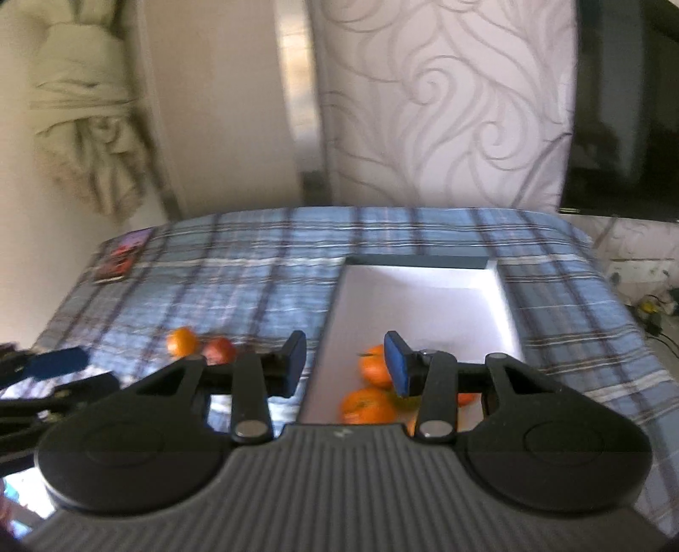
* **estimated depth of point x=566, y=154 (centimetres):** 44.7
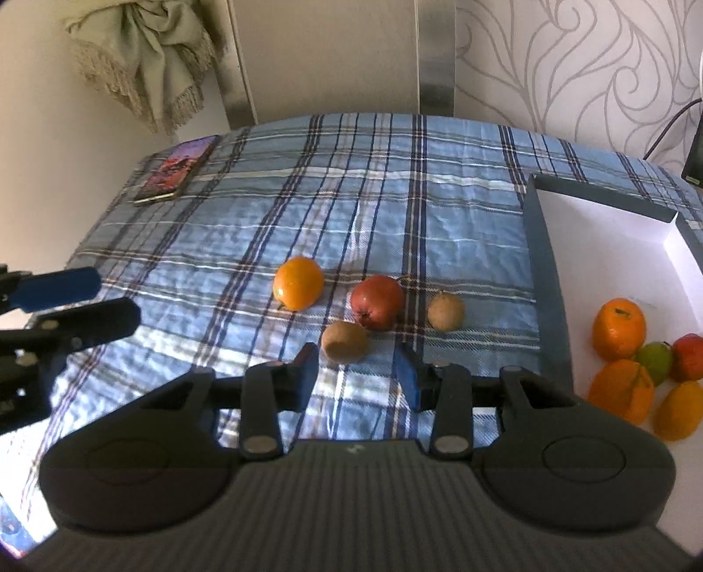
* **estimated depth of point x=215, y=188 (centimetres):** 33.6
